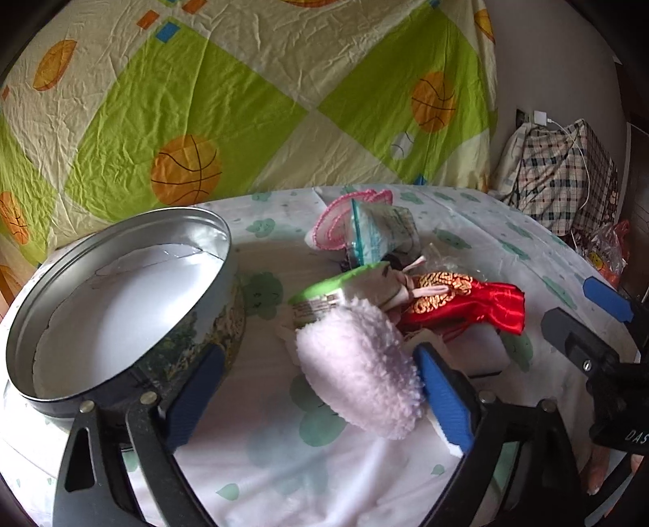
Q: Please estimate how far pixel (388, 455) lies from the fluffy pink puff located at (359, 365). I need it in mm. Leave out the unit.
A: 74
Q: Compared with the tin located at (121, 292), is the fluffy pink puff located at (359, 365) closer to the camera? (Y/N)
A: Y
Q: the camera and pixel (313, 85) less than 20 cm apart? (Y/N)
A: N
